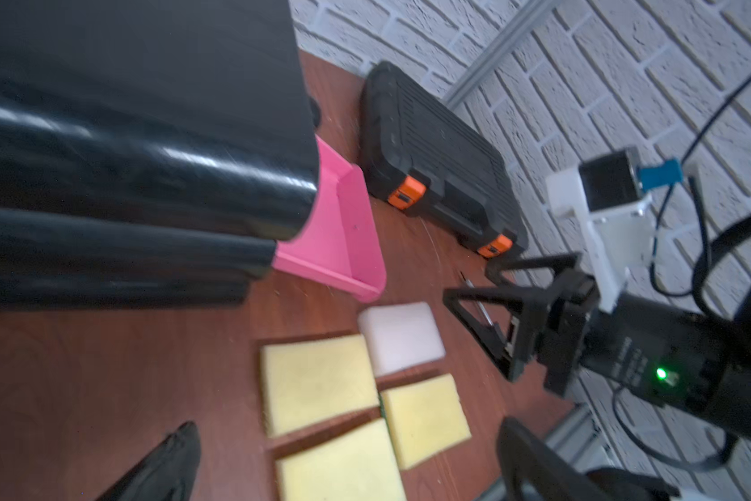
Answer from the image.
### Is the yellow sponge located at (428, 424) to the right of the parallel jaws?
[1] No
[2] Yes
[2] Yes

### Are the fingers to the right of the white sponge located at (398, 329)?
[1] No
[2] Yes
[1] No

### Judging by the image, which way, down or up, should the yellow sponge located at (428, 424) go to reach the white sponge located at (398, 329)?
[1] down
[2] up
[2] up

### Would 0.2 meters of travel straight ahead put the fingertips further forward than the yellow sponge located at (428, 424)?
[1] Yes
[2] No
[1] Yes

